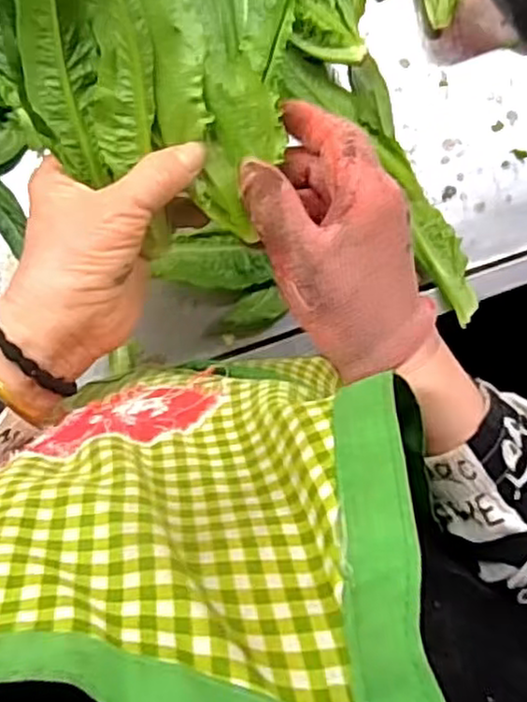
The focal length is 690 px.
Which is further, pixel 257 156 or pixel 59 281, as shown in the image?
pixel 257 156

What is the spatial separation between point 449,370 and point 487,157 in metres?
0.258

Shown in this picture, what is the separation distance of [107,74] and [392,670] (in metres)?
0.259

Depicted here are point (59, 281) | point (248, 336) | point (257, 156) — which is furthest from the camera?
point (248, 336)

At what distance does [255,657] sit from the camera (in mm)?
204

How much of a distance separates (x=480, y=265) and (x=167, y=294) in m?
0.239

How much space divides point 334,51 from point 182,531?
14.03 inches

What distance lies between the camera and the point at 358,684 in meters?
0.193

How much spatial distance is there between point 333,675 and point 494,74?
47.8 centimetres

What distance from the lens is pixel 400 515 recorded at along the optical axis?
8.63 inches

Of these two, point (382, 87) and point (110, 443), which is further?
point (382, 87)

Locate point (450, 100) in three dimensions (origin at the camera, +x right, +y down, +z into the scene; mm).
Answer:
(145, -194, 522)

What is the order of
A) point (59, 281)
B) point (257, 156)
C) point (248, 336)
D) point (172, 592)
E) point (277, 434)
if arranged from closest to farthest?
1. point (172, 592)
2. point (277, 434)
3. point (59, 281)
4. point (257, 156)
5. point (248, 336)

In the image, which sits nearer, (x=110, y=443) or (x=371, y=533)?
(x=371, y=533)

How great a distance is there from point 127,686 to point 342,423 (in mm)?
118

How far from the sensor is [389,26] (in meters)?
0.513

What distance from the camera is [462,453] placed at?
33.3 cm

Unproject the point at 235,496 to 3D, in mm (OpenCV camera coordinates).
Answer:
(-11, 51, 260)

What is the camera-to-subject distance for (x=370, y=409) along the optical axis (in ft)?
0.851

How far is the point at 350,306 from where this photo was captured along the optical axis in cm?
31.7

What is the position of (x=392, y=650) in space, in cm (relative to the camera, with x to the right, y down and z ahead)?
(3.2, 7.4, 19.0)

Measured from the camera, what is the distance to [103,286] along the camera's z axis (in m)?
0.311

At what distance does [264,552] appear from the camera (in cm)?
23.0
